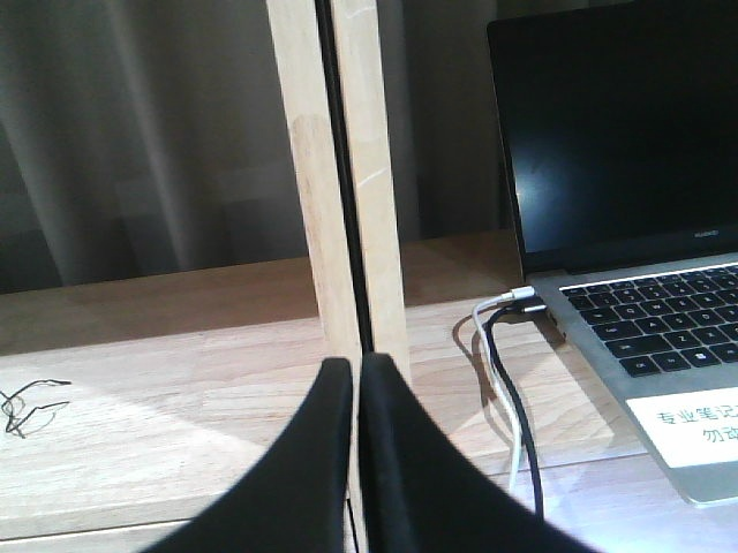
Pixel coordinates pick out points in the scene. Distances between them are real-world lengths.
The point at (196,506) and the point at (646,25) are 48cm apart.
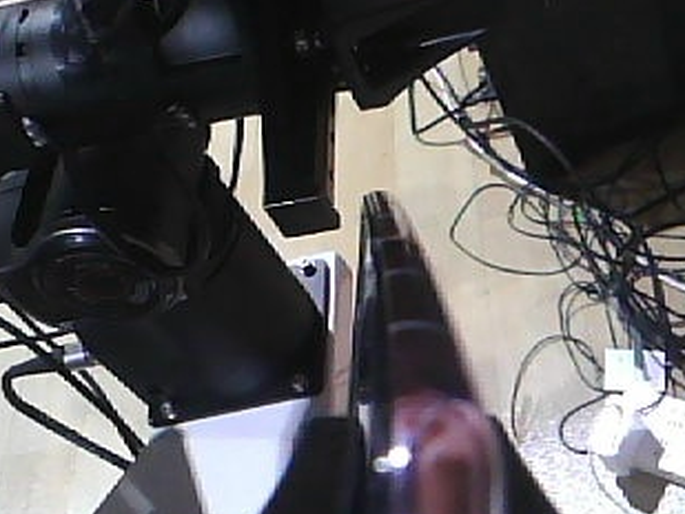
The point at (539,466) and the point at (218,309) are 84cm apart.
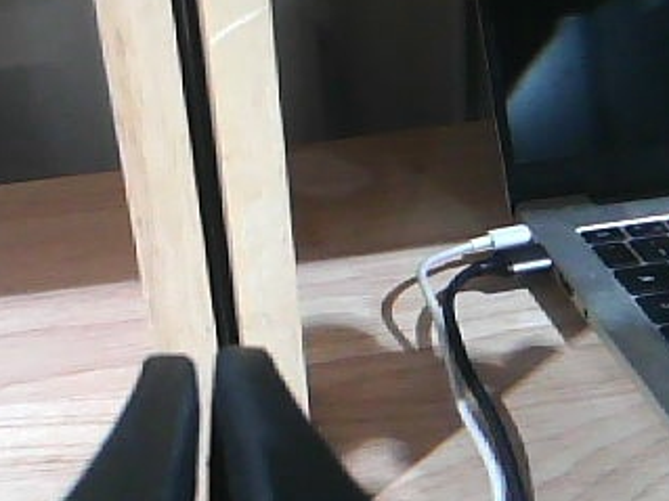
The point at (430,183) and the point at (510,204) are 6cm apart.
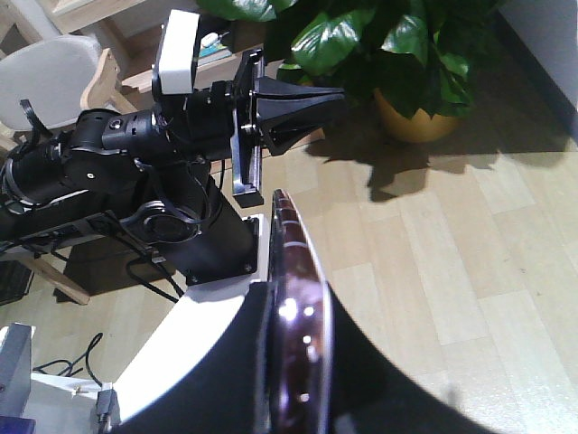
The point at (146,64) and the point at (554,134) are 141cm apart.
